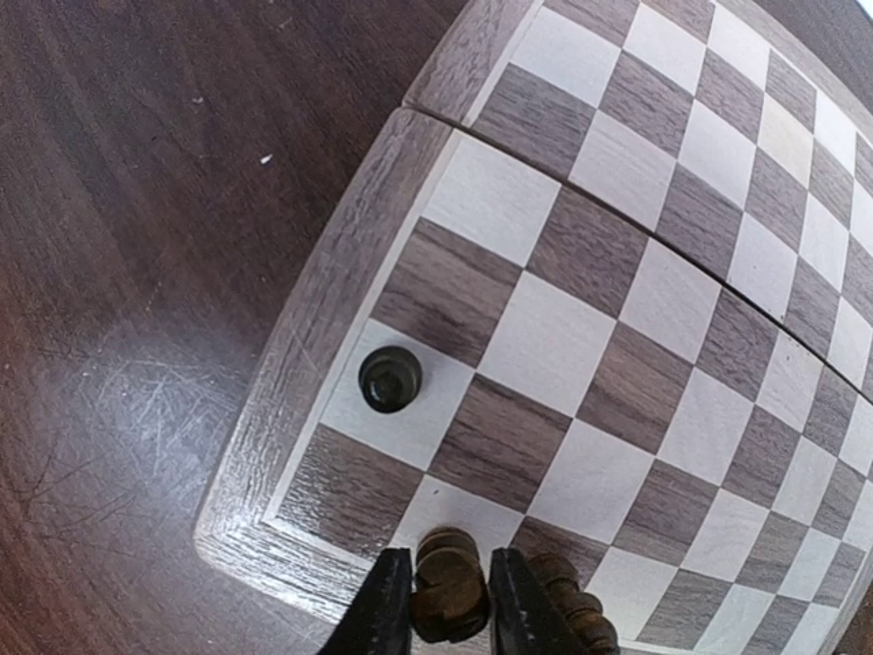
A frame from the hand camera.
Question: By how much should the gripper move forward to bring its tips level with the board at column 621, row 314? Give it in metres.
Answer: Roughly 0.052 metres

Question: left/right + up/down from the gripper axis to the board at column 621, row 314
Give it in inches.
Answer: Right by 1.9 inches, up by 1.6 inches

